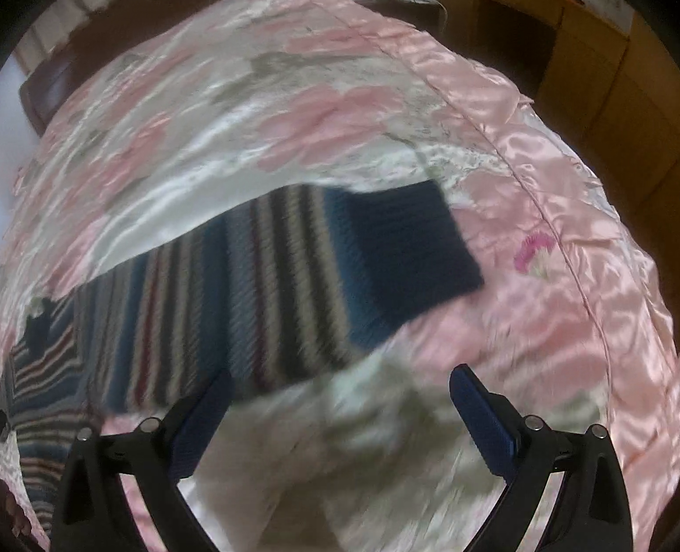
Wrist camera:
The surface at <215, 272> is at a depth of 17.0 centimeters.
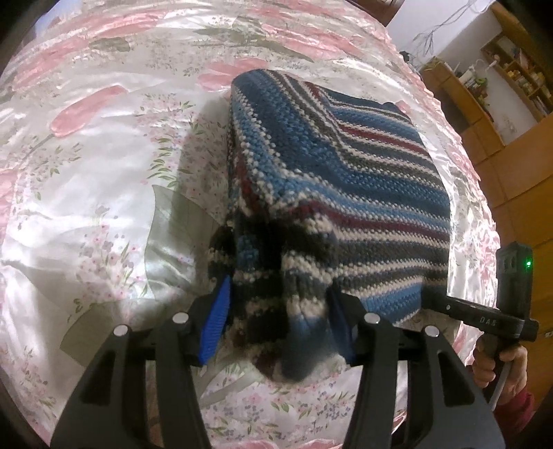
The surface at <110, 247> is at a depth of 10.7 centimeters.
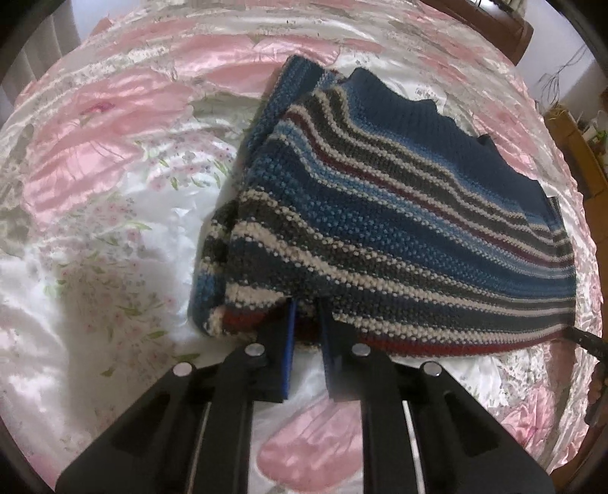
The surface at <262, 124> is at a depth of 14.8 centimeters.
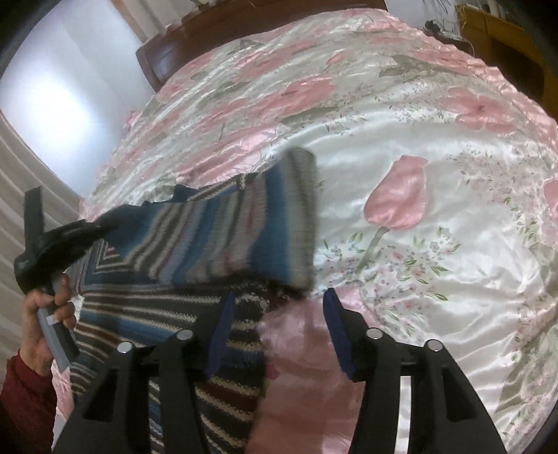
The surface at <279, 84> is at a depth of 44.1 centimeters.
